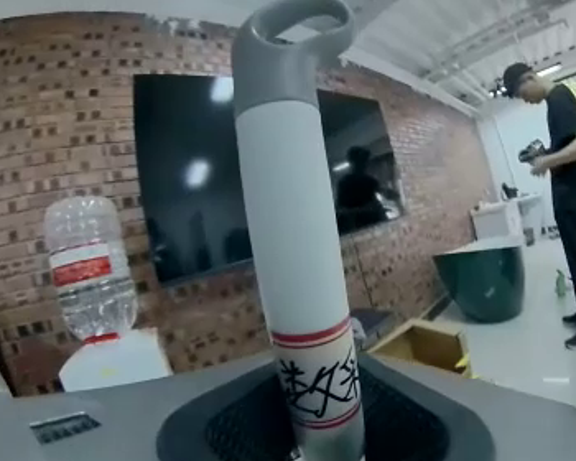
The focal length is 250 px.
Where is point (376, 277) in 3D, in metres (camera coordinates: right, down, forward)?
(0.647, 0.357, 1.763)

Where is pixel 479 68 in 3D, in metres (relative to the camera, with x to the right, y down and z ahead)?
(2.973, -2.632, 2.789)

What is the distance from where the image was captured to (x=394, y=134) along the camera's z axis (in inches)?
85.35

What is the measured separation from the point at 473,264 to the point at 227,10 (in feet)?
8.408

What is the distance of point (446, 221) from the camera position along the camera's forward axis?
2456 mm

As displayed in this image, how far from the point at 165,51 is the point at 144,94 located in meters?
0.720

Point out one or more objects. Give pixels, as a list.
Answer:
- handle (267,20)

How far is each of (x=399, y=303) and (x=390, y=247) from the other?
470 millimetres

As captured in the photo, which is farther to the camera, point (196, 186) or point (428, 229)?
point (428, 229)

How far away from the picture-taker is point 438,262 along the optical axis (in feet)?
5.764

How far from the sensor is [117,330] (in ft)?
2.356

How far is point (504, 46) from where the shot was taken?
1.929 m

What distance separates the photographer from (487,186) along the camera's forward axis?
351.7 centimetres

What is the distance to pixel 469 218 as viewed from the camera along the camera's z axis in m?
2.836

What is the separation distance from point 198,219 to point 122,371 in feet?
1.717

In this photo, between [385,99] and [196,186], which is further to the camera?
[385,99]

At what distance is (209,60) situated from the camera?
133.6 cm

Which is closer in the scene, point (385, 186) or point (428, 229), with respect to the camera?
point (385, 186)
